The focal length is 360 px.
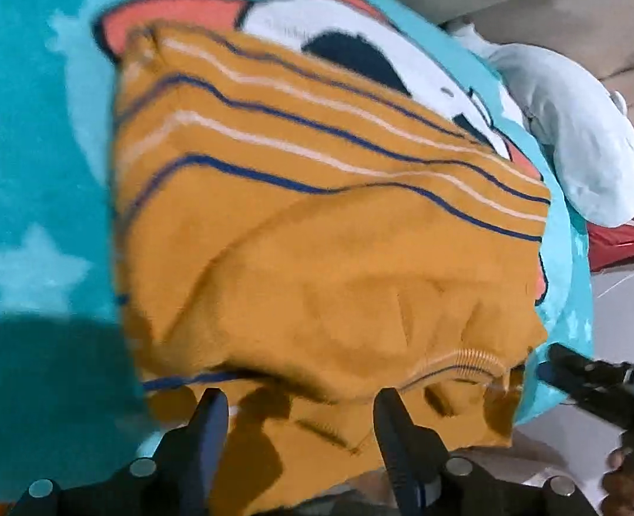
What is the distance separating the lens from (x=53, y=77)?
0.524 feet

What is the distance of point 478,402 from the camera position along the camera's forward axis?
28.7cm

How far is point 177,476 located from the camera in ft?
0.222

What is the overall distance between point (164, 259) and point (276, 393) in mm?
97

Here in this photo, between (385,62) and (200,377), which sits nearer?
(200,377)

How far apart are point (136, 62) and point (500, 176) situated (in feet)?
1.130

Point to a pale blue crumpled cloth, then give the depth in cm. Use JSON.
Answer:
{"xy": [579, 123], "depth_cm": 43.9}

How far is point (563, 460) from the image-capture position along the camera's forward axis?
93.4 cm

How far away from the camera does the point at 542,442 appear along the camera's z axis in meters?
1.039

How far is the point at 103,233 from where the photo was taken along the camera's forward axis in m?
0.173

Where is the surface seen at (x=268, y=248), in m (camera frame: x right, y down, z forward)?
(-0.027, -0.005, 0.196)

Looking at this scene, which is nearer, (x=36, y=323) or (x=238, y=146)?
(x=36, y=323)

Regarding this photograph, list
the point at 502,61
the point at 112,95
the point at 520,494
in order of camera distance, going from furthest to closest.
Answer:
the point at 502,61, the point at 112,95, the point at 520,494

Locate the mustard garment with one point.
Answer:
[326, 271]

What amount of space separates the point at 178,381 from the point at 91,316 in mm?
60

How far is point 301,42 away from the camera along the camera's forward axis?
0.880 feet

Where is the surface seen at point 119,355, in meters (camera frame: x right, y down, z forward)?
(-0.105, 0.049, 0.165)

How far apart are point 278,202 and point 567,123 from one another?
1.712 ft

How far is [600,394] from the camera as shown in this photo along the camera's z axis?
280mm
